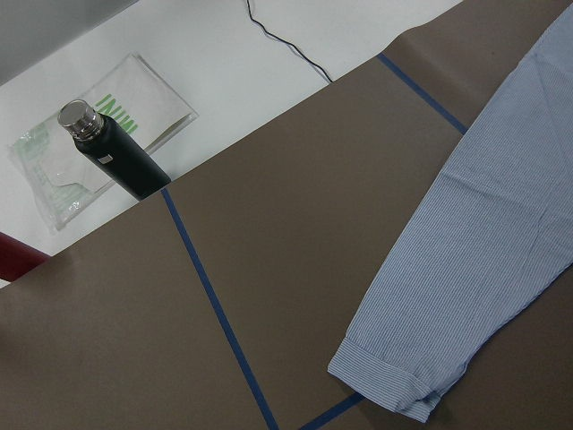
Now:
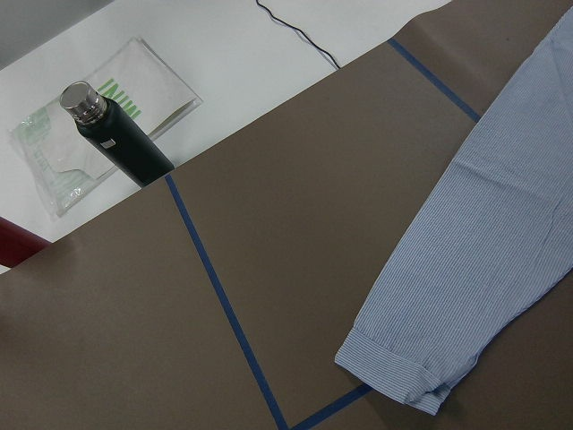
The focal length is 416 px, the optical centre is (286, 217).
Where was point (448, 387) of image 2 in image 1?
[439, 395]
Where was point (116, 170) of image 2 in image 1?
[114, 184]
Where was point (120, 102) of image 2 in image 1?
[117, 117]
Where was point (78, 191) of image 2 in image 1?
[76, 204]
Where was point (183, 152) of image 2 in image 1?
[180, 166]
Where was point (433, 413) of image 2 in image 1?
[423, 420]
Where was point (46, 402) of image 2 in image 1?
[45, 415]
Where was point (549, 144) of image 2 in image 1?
[534, 155]
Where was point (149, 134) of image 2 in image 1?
[145, 149]
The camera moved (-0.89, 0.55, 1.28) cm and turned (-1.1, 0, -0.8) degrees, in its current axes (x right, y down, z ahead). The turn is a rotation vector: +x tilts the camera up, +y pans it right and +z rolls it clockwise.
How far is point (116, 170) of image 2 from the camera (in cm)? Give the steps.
In image 1: (114, 184)
Lens distortion: small
Corrected for the turn = (114, 184) rotated by (1.1, 0, 0.8) degrees = (114, 174)
Shift in y = 174 - 170 = 4 px, too small to triangulate
Estimated depth: about 81.5 cm
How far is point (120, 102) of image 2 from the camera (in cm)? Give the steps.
In image 1: (117, 117)
Lens distortion: small
Corrected for the turn = (117, 117) rotated by (1.1, 0, 0.8) degrees = (118, 106)
Shift in y = 106 - 102 = 4 px, too small to triangulate
Estimated depth: about 89.2 cm
